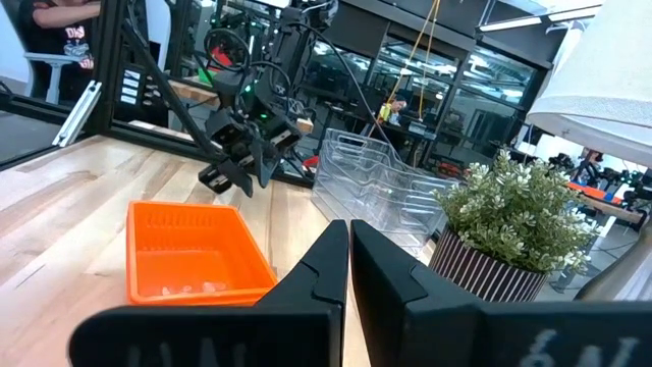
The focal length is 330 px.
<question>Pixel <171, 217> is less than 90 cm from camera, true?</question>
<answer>Yes.</answer>
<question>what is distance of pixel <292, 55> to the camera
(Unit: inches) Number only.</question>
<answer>25.1</answer>
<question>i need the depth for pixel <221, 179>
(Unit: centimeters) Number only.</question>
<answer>59.0</answer>
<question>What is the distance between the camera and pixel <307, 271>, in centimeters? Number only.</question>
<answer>7.0</answer>
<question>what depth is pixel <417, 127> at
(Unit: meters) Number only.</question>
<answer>5.189</answer>
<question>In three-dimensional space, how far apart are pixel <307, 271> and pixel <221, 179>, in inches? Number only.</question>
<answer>21.7</answer>
